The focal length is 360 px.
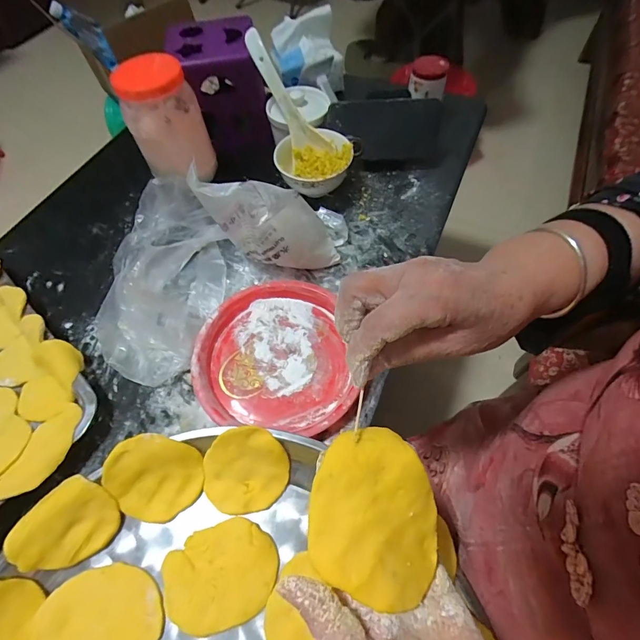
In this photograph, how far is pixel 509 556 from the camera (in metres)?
0.264

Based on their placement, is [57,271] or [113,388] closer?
[113,388]

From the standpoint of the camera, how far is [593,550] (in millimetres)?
186

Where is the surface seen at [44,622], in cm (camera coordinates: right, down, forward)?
(-23.3, 25.6, 30.9)

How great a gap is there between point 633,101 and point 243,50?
0.904 metres

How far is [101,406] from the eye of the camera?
41.3 cm

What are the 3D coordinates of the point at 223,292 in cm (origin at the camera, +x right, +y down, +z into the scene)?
(-12.6, -3.5, 47.5)

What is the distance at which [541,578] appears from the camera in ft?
0.763

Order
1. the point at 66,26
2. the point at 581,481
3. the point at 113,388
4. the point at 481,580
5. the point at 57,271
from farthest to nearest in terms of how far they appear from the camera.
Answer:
the point at 66,26, the point at 57,271, the point at 113,388, the point at 481,580, the point at 581,481

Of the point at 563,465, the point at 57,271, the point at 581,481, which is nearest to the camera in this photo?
the point at 581,481

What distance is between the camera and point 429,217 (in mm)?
541

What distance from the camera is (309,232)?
46.1 cm

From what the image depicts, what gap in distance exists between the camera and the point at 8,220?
4.767 feet

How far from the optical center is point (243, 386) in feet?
1.350

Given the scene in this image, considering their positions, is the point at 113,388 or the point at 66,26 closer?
the point at 113,388

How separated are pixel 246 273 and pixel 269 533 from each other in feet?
1.018

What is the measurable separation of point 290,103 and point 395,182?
19.6cm

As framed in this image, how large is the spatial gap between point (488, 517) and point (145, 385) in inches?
14.61

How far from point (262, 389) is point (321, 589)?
0.245m

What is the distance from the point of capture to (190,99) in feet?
1.675

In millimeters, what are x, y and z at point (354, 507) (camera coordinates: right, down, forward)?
(20, 108, 209)

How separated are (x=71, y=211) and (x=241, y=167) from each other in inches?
11.39

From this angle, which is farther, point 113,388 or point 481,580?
point 113,388
